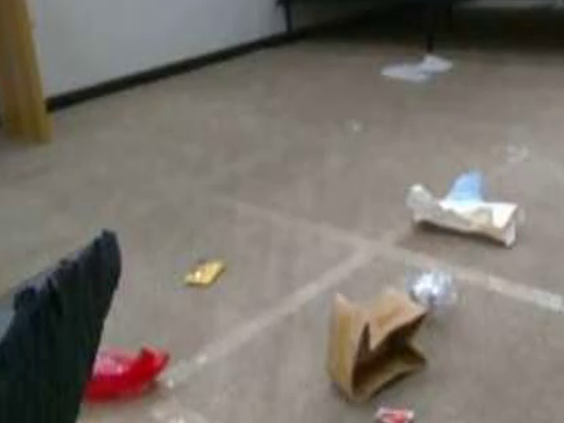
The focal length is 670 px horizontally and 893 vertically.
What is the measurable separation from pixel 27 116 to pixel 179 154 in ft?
2.353

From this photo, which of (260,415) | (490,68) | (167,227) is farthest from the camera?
(490,68)

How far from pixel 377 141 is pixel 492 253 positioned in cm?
76.6

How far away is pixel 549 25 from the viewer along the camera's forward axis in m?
3.199

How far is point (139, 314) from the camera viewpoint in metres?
1.227

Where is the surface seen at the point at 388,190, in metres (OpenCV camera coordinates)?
(0.260, -0.038, 1.586)

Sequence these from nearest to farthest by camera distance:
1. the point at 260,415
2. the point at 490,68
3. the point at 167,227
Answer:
the point at 260,415 < the point at 167,227 < the point at 490,68

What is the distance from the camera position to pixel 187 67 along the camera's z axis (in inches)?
131.58

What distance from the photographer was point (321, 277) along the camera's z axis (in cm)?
124.4

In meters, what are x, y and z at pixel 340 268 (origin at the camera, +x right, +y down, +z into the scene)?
(0.116, 0.081, 1.265)

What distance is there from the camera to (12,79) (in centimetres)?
253.2

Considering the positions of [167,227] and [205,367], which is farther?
[167,227]

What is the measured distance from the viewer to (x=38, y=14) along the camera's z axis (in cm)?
285.3

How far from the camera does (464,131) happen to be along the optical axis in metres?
1.905

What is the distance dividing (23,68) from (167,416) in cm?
176.1

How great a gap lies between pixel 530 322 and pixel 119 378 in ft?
2.062

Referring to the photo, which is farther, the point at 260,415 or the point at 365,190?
the point at 365,190

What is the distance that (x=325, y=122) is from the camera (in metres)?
2.212

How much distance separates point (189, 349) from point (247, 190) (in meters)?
0.674

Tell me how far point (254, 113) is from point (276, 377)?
5.051ft

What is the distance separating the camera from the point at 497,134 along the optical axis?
6.031ft

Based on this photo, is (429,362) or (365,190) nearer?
(429,362)

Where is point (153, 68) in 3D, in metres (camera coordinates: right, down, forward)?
(-0.588, -0.500, 3.213)
